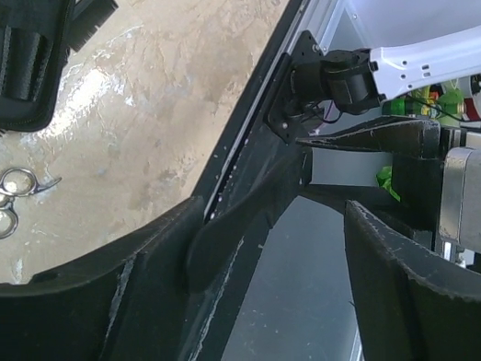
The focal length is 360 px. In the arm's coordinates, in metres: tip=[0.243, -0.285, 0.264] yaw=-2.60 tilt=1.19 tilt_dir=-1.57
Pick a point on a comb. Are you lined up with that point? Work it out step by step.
Comb: pixel (93, 10)
Where the gripper would land if lowered vertically: (41, 184)
Offset right in the picture ~ 0.032 m
Offset up in the picture ~ 0.163 m
Picture right, in the arm's axes = (cos(yaw), sin(yaw)) = (cos(-2.60), sin(-2.60)) = (-0.857, -0.516)
Picture up, in the arm's axes = (-sin(yaw), cos(yaw)) = (0.516, -0.857)
Move = offset right * picture right + offset up * picture up = 0.032 * (-0.857, -0.516) + 0.163 * (0.516, -0.857) = (0.057, -0.156) m
New position = tip + move = (0.243, -0.285) + (0.057, -0.156) = (0.300, -0.441) m
Distance to move = sqrt(0.057**2 + (-0.156)**2) = 0.166 m
Lined up (within 0.02 m)? 0.166 >= 0.02, so no
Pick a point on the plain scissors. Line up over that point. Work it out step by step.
Plain scissors: pixel (5, 209)
Where the gripper would land if lowered vertically: (41, 184)
Offset right in the picture ~ -0.024 m
Offset up in the picture ~ -0.019 m
Picture right, in the arm's axes = (cos(yaw), sin(yaw)) = (cos(-2.60), sin(-2.60)) = (-0.857, -0.516)
Picture up, in the arm's axes = (-sin(yaw), cos(yaw)) = (0.516, -0.857)
Move = offset right * picture right + offset up * picture up = -0.024 * (-0.857, -0.516) + (-0.019) * (0.516, -0.857) = (0.011, 0.029) m
New position = tip + move = (0.243, -0.285) + (0.011, 0.029) = (0.254, -0.256) m
Distance to move = sqrt(0.011**2 + 0.029**2) = 0.031 m
Already lined up (within 0.02 m)? 0.031 >= 0.02, so no
